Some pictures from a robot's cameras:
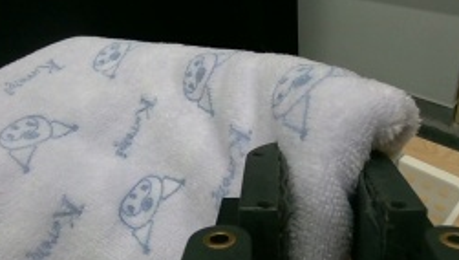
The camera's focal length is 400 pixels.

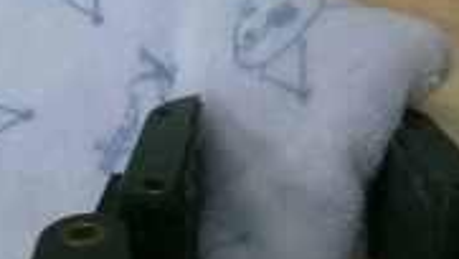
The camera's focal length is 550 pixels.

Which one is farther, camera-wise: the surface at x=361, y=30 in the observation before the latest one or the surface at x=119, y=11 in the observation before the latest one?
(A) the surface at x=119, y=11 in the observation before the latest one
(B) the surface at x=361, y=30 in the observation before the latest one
(B) the surface at x=361, y=30 in the observation before the latest one
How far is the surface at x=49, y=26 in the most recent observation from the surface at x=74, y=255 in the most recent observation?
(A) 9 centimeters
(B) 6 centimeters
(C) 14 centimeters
(B) 6 centimeters
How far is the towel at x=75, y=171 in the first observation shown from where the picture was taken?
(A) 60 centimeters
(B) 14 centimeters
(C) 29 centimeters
(B) 14 centimeters
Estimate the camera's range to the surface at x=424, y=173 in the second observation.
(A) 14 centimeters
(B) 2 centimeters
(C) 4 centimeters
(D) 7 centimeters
(D) 7 centimeters
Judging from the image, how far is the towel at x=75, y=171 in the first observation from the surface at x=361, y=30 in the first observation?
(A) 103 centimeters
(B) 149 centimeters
(B) 149 centimeters
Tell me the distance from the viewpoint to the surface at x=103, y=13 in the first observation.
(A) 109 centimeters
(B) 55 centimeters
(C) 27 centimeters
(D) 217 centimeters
(A) 109 centimeters
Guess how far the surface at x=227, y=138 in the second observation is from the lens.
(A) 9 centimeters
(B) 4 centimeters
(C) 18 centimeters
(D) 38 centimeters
(A) 9 centimeters
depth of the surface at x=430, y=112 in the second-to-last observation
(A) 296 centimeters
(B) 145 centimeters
(B) 145 centimeters
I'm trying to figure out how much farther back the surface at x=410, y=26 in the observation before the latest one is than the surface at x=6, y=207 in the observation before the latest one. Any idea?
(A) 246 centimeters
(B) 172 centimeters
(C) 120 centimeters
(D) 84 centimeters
(C) 120 centimeters
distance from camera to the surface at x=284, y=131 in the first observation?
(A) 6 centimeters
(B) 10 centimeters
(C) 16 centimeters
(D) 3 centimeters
(B) 10 centimeters
